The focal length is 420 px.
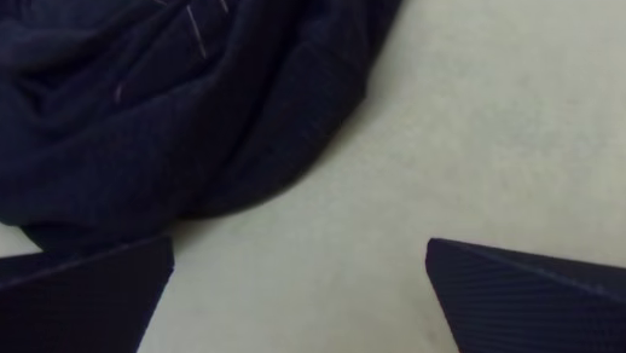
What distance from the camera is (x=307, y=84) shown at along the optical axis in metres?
0.188

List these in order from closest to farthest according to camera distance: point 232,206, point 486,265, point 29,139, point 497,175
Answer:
point 486,265
point 497,175
point 232,206
point 29,139

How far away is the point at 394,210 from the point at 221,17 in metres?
0.124

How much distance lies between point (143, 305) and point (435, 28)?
19.8 cm

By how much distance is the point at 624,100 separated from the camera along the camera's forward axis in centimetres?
17.0

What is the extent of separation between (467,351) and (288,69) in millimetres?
147

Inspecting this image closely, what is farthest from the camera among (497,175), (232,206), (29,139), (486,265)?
(29,139)

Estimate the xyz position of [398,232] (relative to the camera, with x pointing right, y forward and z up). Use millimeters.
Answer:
(37, 175, -24)

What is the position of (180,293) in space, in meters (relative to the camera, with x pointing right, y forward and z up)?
(-0.062, 0.185, -0.056)

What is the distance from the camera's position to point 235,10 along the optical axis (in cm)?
19.1

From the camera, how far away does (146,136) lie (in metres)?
0.181

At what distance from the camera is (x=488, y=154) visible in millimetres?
179

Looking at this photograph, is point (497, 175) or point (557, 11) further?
point (557, 11)

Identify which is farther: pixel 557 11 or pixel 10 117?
pixel 10 117

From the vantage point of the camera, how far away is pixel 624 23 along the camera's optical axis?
18.5cm

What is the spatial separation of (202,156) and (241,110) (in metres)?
0.028

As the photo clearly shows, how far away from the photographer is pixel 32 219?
200 millimetres

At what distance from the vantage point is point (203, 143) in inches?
7.25

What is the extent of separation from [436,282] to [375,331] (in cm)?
6.9

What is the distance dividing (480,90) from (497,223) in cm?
6.8

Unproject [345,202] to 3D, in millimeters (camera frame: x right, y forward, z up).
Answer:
(14, 186, -12)

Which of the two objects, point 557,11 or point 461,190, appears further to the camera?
point 557,11

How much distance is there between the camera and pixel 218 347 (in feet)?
0.564
